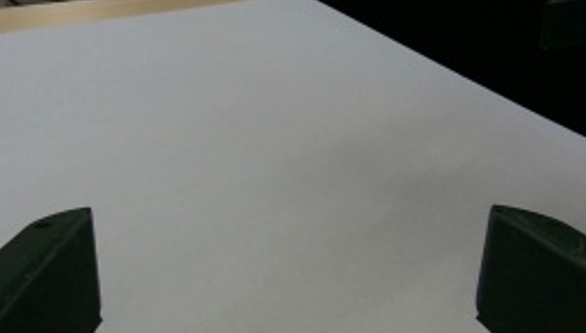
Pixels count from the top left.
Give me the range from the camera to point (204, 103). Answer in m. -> It's 0.405 meters away.
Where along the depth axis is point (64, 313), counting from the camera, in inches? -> Depth: 3.0 inches.
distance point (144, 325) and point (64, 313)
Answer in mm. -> That's roughly 164 millimeters.
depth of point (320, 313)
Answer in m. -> 0.261 meters.
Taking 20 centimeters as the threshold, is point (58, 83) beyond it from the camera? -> Yep
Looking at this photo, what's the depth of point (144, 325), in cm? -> 22.8 centimeters or so.
